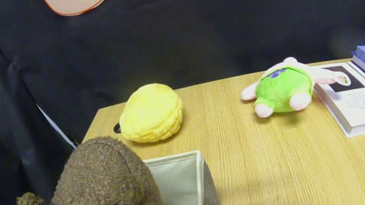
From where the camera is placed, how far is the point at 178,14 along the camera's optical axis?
2.146ft

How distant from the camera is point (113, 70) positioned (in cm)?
80.6

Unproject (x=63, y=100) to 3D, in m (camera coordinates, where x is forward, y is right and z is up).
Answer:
(0.880, -0.537, 0.024)

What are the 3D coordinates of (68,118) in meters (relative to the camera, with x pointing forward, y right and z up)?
(0.929, -0.540, -0.072)

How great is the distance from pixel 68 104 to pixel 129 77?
1.126 feet

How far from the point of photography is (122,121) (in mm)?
495

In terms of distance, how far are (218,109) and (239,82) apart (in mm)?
152

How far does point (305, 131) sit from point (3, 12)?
112.2cm

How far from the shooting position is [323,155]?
35.2 centimetres

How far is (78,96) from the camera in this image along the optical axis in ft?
2.93

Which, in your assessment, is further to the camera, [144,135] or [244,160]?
[144,135]

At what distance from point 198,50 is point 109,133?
435mm

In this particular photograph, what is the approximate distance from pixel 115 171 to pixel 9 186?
822 mm

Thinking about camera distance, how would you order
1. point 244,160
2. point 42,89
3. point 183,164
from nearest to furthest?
point 183,164, point 244,160, point 42,89

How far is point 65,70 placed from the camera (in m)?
0.81

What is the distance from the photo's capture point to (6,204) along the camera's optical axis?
530 millimetres

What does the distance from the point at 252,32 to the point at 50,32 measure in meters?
0.73

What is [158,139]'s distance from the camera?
1.629 feet

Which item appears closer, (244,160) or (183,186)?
(183,186)

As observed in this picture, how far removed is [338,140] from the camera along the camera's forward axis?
363mm

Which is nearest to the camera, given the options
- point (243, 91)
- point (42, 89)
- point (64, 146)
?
point (243, 91)

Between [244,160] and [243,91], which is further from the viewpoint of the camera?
[243,91]

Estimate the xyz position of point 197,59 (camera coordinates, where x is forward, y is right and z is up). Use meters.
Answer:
(0.757, 0.055, 0.174)
